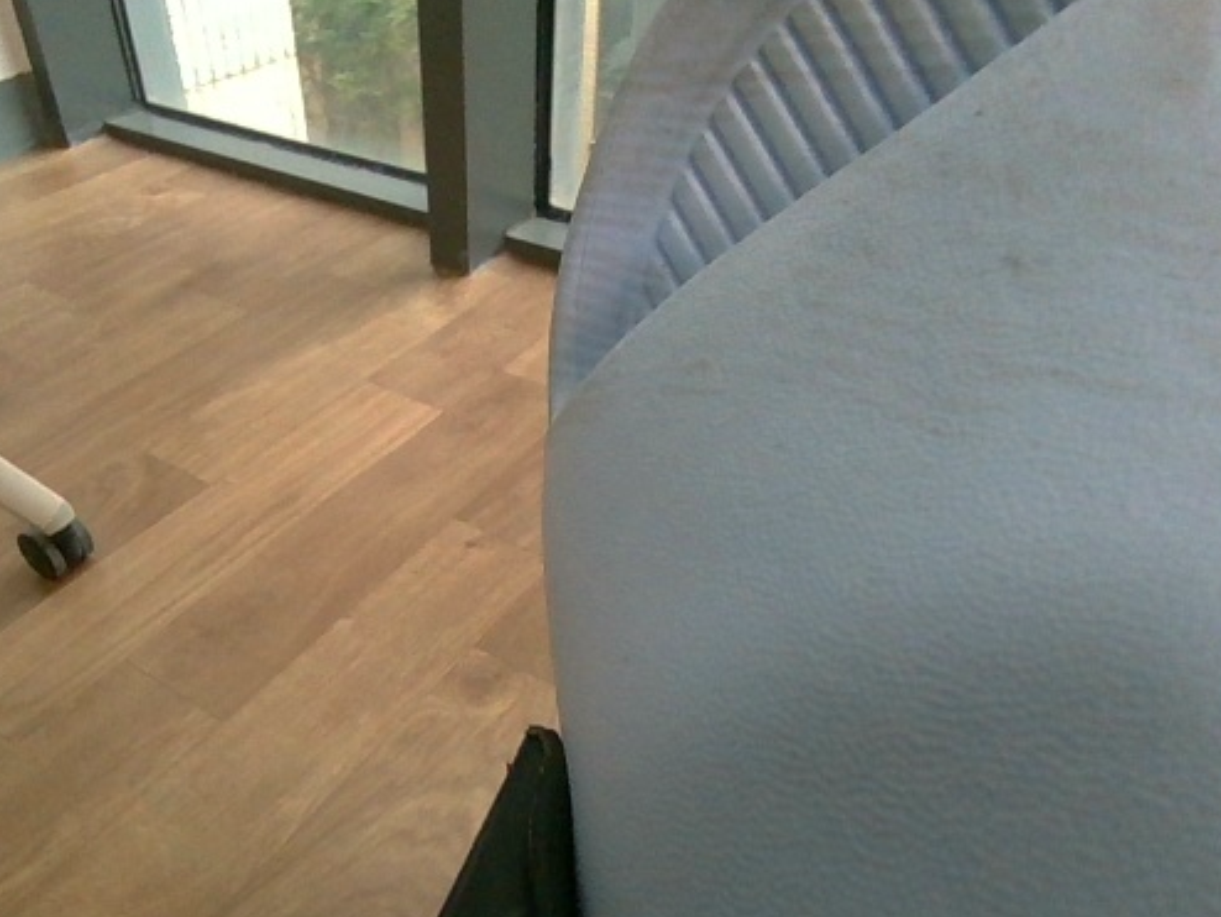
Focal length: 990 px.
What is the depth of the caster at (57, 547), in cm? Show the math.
Physical span ≈ 5.6 cm
Edge pixels: (28, 562), (88, 532)
Span in pixels = √((88 - 28)² + (562 - 532)²) = 67 px
Depth = focal length · physical span / span in pixels = 990 · 5.6 / 67 = 82.7 cm
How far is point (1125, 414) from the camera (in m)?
0.062
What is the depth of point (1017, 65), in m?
0.071
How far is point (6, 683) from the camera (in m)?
0.782
